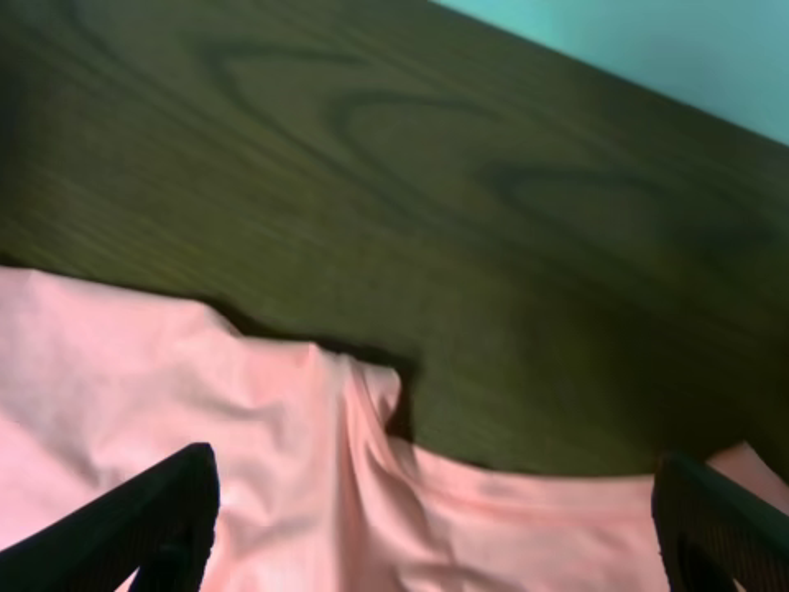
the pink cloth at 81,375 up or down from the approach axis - Down.
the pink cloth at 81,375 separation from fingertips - 0.26 m.
